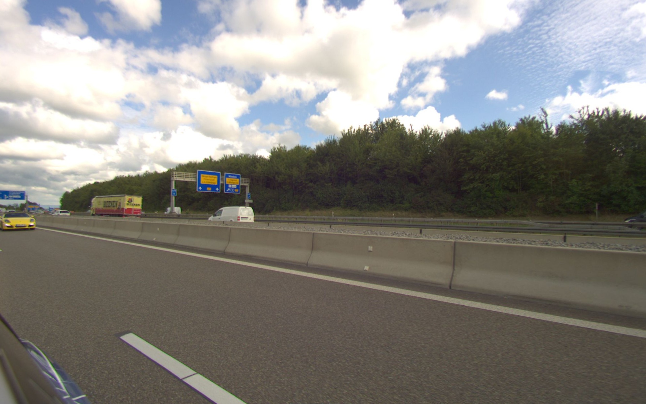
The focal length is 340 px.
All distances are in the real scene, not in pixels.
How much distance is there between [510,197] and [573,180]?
661cm

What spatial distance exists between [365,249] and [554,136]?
44.2 meters

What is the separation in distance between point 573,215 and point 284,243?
138 feet

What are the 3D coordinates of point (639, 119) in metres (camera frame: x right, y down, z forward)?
(35.43, -8.68, 36.97)

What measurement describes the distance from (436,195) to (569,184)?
15573 mm

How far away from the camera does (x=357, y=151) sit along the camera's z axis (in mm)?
60871

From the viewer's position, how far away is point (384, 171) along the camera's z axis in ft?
178

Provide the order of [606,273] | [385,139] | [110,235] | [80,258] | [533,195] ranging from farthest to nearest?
[385,139] → [533,195] → [110,235] → [80,258] → [606,273]

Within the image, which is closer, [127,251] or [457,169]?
[127,251]

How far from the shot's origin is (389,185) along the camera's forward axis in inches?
2170

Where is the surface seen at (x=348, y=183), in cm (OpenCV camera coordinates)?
(567, -310, 6322)

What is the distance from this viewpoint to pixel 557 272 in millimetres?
5061

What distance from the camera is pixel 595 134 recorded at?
131 ft

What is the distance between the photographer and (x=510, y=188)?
42.8 m

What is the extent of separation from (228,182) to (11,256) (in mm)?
60440

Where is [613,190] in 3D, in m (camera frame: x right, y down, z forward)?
(30.99, -1.05, 35.15)

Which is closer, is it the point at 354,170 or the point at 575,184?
the point at 575,184

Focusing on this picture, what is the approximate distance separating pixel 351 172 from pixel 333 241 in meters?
54.9

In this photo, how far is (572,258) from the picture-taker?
4.93 meters

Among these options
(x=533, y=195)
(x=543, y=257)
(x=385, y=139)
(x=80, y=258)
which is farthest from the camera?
(x=385, y=139)

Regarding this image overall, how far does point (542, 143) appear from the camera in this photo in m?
40.9

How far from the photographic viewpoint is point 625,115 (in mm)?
39777

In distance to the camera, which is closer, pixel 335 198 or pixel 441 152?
pixel 441 152
